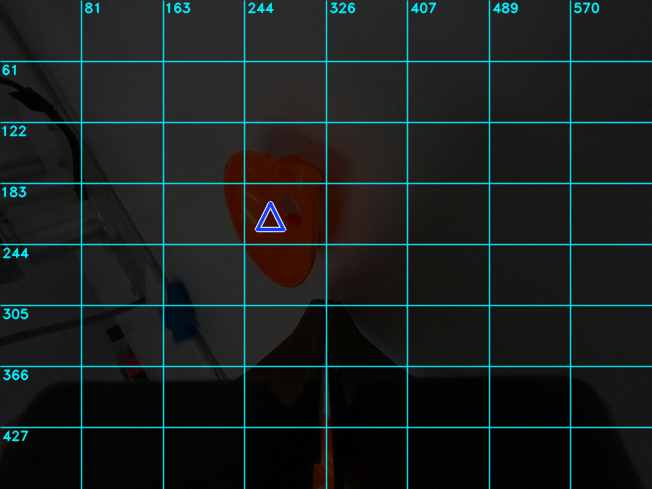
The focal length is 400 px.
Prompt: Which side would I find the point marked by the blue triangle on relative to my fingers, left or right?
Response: Left.

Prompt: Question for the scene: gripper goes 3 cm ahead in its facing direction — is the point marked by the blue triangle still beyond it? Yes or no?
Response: No.

